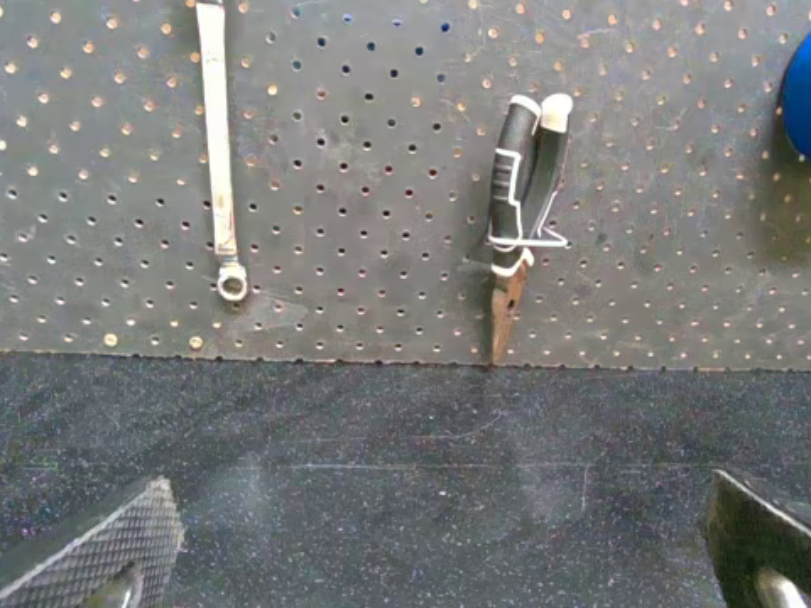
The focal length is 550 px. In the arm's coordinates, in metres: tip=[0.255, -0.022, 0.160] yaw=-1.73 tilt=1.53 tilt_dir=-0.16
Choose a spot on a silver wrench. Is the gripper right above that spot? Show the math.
Silver wrench: at (220, 115)
Where the gripper would land: below the picture
Error right in the picture ≈ -0.129 m
Error up in the picture ≈ 0.227 m
Picture right, in the arm's axes = (cos(yaw), sin(yaw)) = (cos(-1.73), sin(-1.73)) = (-0.159, -0.987)
Picture up, in the arm's axes = (-sin(yaw), cos(yaw)) = (0.987, -0.159)
Move = error right × picture right + error up × picture up = -0.129 × (-0.159, -0.987) + 0.227 × (0.987, -0.159) = (0.245, 0.091) m
New position = tip + move = (0.255, -0.022) + (0.245, 0.091) = (0.500, 0.069) m
Distance to move = √(0.245² + 0.091²) = 0.261 m
Lined up (within 0.02 m)? 0.261 ≥ 0.02, so no
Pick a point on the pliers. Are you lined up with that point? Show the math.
Pliers: at (531, 149)
Where the gripper would land: below the picture
Error right in the picture ≈ 0.040 m
Error up in the picture ≈ 0.253 m
Picture right, in the arm's axes = (cos(yaw), sin(yaw)) = (cos(-1.73), sin(-1.73)) = (-0.159, -0.987)
Picture up, in the arm's axes = (-sin(yaw), cos(yaw)) = (0.987, -0.159)
Move = error right × picture right + error up × picture up = 0.040 × (-0.159, -0.987) + 0.253 × (0.987, -0.159) = (0.243, -0.080) m
New position = tip + move = (0.255, -0.022) + (0.243, -0.080) = (0.498, -0.102) m
Distance to move = √(0.243² + (-0.080)²) = 0.256 m
Lined up (within 0.02 m)? 0.256 ≥ 0.02, so no
